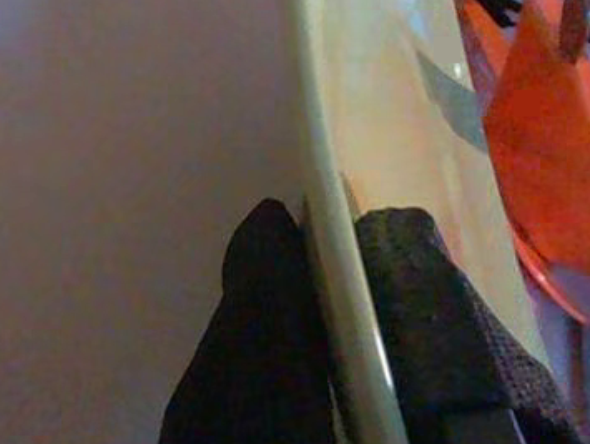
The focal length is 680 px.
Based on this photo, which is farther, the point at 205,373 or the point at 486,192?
the point at 486,192

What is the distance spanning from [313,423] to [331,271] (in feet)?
0.05

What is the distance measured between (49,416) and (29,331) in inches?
0.52

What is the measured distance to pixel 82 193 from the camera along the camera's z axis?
0.403 feet

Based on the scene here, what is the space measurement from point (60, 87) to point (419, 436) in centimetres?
10.2

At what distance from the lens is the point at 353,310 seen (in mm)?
67

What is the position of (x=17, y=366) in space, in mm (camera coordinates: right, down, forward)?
(-42, 22, 101)

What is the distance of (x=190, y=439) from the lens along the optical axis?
62 mm

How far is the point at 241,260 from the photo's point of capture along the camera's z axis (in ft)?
0.25

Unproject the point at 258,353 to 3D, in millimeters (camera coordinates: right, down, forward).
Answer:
(-4, 13, 65)

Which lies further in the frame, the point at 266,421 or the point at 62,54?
the point at 62,54

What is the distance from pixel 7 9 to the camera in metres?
0.13

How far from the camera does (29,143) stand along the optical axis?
0.393 ft

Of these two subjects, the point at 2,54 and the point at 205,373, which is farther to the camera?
the point at 2,54

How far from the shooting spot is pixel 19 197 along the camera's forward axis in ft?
0.37

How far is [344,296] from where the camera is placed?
67 millimetres
